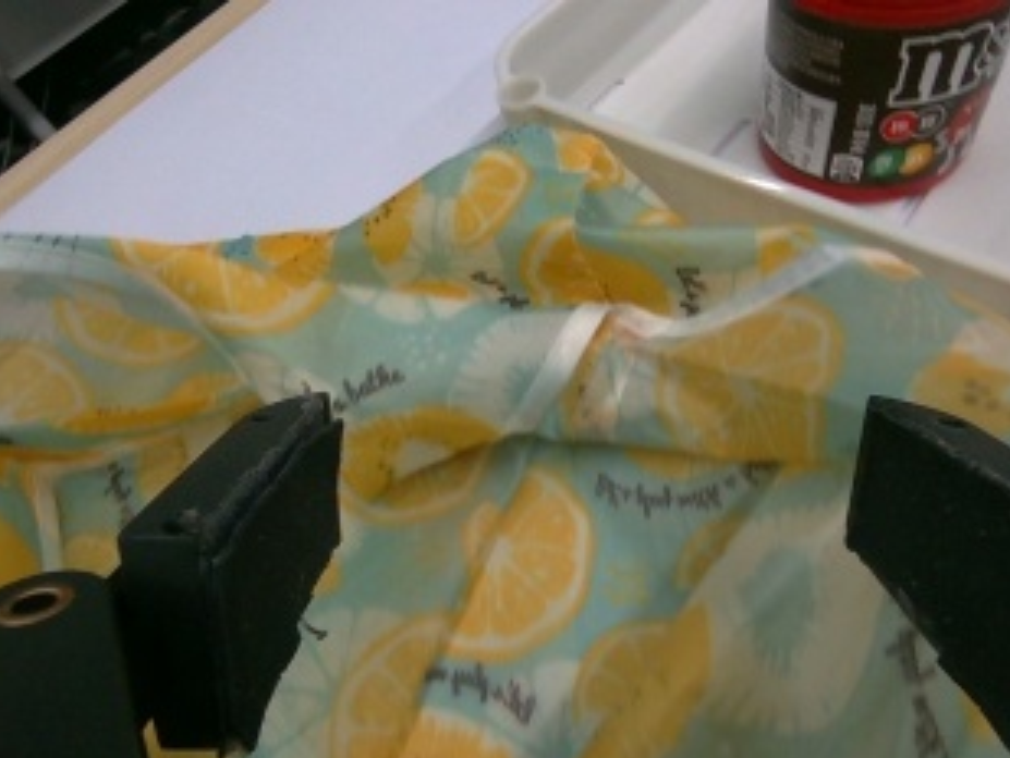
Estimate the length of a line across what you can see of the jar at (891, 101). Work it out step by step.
Physical size ~ 6.0 cm
Edges: (766, 101), (988, 101)
Size in the image = 988 - 766 = 222 px
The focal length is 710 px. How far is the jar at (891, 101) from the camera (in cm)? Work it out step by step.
Distance = focal length * physical size / size in the image = 710 * 6.0 / 222 = 19.2 cm
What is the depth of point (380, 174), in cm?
27.9
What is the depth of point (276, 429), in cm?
8.6
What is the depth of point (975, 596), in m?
0.075
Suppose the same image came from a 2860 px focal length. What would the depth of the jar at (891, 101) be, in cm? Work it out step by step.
Distance = focal length * physical size / size in the image = 2860 * 6.0 / 222 = 77.3 cm
